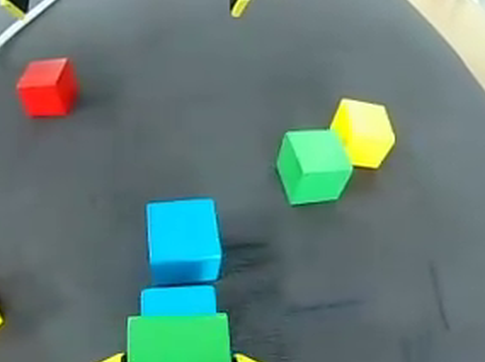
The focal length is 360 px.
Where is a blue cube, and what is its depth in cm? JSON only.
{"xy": [184, 231], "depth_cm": 15.5}
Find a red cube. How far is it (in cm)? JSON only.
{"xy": [48, 84], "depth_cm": 20.9}
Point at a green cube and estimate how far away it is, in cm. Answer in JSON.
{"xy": [176, 356], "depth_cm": 9.4}
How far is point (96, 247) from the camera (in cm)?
18.4
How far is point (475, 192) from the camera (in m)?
0.204
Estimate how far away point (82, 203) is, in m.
0.197
